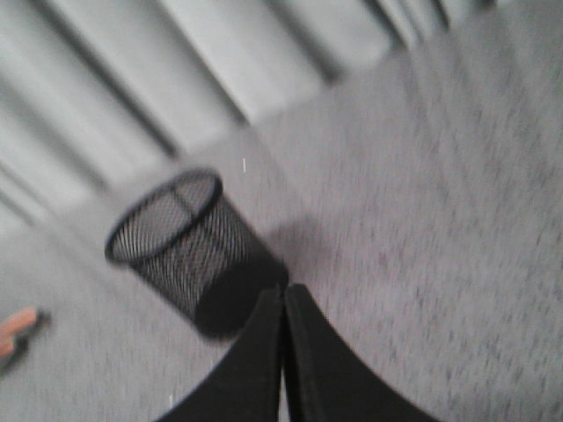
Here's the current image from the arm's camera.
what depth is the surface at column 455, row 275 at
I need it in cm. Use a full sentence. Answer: From where the picture was taken, the surface at column 455, row 275 is about 24.2 cm away.
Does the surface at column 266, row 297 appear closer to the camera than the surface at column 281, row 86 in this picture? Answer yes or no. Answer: Yes.
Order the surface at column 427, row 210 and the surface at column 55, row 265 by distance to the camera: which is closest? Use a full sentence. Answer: Of the two, the surface at column 427, row 210 and the surface at column 55, row 265, the one nearest the camera is the surface at column 427, row 210.
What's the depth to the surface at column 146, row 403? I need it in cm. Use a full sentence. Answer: Seen from the camera, the surface at column 146, row 403 lies at a depth of 29.8 cm.
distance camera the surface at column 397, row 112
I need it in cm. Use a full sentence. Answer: Seen from the camera, the surface at column 397, row 112 lies at a depth of 42.6 cm.
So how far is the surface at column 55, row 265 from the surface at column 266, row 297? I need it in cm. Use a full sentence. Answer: The surface at column 55, row 265 and the surface at column 266, row 297 sit about 59.1 cm from each other.
